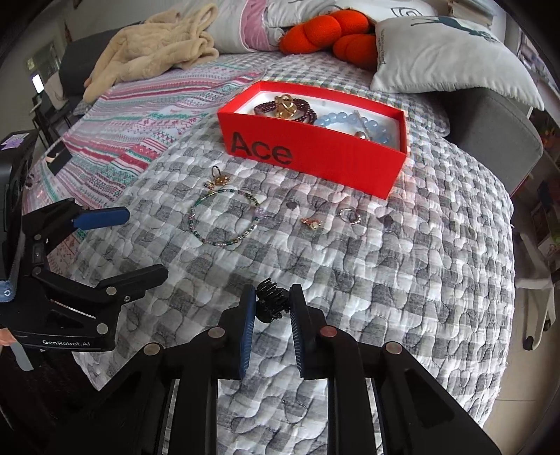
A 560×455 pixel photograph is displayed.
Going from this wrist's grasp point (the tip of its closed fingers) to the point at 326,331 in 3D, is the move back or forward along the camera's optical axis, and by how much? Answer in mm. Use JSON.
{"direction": "back", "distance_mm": 52}

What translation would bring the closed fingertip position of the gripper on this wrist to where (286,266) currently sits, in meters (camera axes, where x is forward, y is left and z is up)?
(0.033, -0.008, 0.014)

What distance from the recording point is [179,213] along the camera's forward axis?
19.2 centimetres

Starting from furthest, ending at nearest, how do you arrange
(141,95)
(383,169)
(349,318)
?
1. (141,95)
2. (383,169)
3. (349,318)

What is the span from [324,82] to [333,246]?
0.40 metres

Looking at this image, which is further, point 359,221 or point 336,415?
point 359,221

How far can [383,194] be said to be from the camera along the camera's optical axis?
0.606 feet

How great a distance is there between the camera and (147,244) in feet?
0.57

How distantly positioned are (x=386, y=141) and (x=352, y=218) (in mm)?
84

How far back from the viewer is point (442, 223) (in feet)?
0.56

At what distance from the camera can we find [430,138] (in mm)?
245

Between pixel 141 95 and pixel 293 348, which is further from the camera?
pixel 141 95

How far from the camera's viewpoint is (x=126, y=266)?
0.17m

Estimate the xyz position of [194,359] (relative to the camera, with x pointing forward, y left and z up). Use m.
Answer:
(0.062, 0.028, -0.043)

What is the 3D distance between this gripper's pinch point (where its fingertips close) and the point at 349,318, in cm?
5.7

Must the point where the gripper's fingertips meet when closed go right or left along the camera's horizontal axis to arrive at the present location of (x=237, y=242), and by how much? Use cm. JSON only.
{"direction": "left", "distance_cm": 3.1}

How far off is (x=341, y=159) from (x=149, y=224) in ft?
0.63

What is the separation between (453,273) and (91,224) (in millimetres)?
340

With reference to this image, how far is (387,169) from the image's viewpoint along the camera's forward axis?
159 millimetres

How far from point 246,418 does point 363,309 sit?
0.11m

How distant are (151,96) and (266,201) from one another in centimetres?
71.3

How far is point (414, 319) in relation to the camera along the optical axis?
130 mm

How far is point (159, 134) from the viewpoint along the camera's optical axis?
33.7 centimetres

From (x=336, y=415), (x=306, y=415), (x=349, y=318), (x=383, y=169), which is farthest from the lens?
(x=383, y=169)

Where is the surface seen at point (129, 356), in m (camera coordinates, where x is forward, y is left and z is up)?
(0.124, 0.116, -0.097)

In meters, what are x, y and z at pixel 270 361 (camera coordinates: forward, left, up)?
(0.126, 0.002, -0.083)

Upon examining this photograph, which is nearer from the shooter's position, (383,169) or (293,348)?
(293,348)
